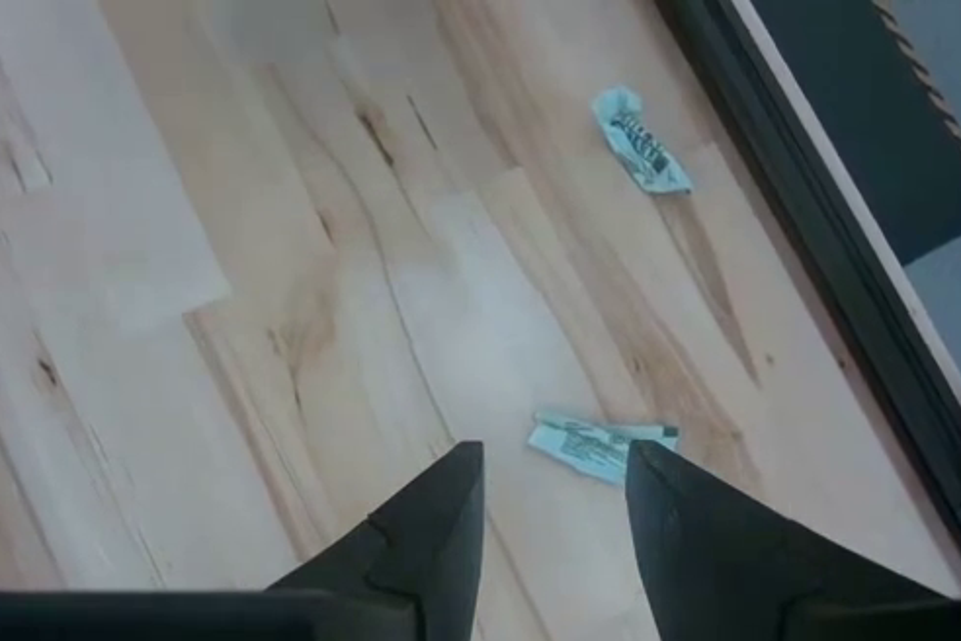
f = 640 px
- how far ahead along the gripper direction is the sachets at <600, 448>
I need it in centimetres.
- Approx. 12.4 cm
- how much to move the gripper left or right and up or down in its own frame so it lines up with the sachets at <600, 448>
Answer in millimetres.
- 31 mm to the right, 65 mm down
